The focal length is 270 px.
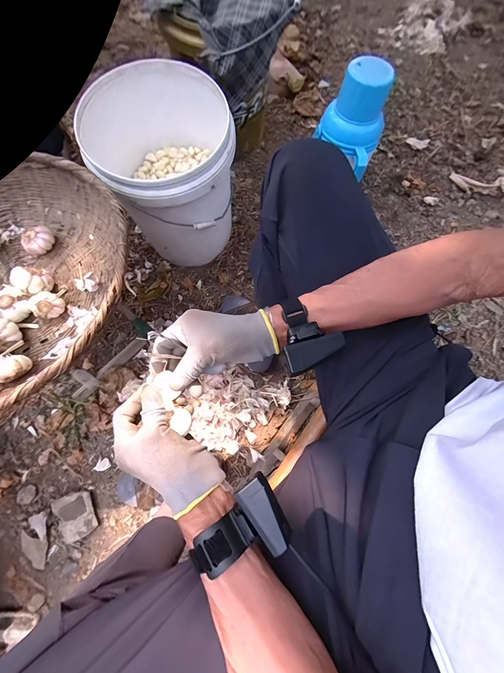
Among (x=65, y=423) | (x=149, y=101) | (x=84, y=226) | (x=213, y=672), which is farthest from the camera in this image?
(x=65, y=423)

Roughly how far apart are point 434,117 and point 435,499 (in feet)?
5.256

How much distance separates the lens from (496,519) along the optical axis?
0.571 feet

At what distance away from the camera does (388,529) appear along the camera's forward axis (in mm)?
259

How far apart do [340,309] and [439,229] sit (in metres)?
0.938

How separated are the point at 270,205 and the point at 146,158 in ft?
1.924

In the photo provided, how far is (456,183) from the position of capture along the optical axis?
105.1 centimetres

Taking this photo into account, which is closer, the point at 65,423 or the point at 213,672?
the point at 213,672

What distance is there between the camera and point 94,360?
771 millimetres

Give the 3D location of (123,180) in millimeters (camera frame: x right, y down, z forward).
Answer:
(-244, -295, 509)

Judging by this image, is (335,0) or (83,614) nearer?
(83,614)

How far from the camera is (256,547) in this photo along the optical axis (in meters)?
0.282

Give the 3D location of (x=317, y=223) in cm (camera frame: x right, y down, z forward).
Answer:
(8.7, -15.1, 35.8)

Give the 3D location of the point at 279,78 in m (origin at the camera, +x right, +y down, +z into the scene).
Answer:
(0.105, -0.993, 1.034)

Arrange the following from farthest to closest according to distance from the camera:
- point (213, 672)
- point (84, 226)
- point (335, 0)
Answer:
1. point (335, 0)
2. point (84, 226)
3. point (213, 672)

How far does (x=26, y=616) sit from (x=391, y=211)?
1526mm

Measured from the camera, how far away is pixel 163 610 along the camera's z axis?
10.58 inches

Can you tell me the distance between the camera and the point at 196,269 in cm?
87.5

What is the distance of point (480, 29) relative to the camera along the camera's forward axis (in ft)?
5.042

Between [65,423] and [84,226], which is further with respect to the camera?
[65,423]

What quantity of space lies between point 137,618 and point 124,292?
75.9cm

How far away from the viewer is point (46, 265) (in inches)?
20.09

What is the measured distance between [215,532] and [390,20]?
212.8cm
